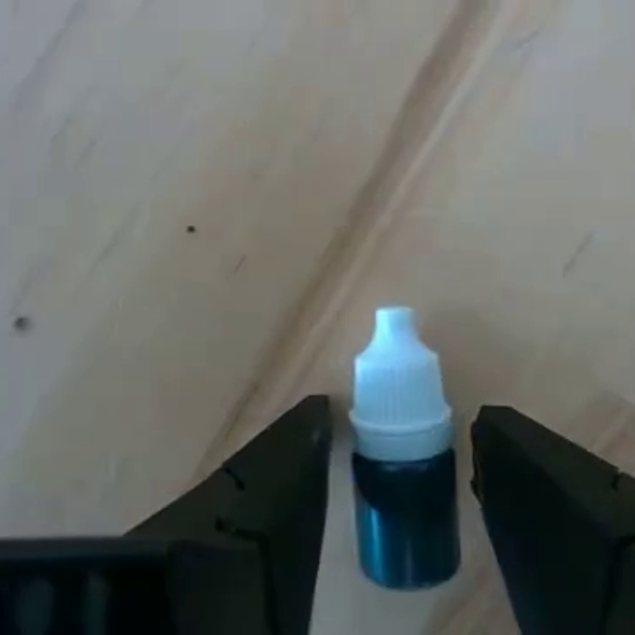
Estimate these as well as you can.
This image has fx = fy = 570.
> Please, the length of the cap? In meters, please. Leave out the unit.
0.025
> Please determine how far apart the tiny dropper bottle at column 404, row 464 and the cap at column 401, row 411 are. In meters, please. Leave out the unit.
0.008
> Let's figure out how wide the tiny dropper bottle is. In meters, please. Leave out the unit.
0.015
> What's the end-to-end length of the tiny dropper bottle? In meters, please. Leave out the unit.
0.046
> How wide does the cap measure? In meters, please. Leave out the unit.
0.014
